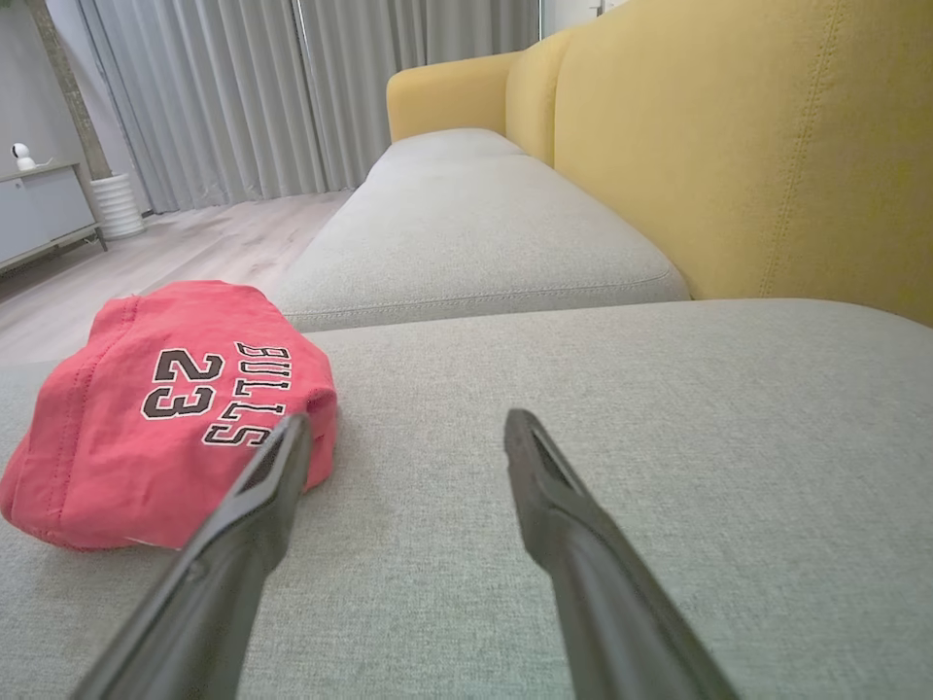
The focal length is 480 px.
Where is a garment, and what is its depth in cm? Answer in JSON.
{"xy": [194, 367], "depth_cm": 21.4}
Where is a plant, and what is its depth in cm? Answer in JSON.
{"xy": [95, 158], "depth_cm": 294.6}
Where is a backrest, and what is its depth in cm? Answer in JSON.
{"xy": [791, 132], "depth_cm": 42.7}
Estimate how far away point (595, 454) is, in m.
0.238
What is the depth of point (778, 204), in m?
0.459
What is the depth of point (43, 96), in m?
2.744
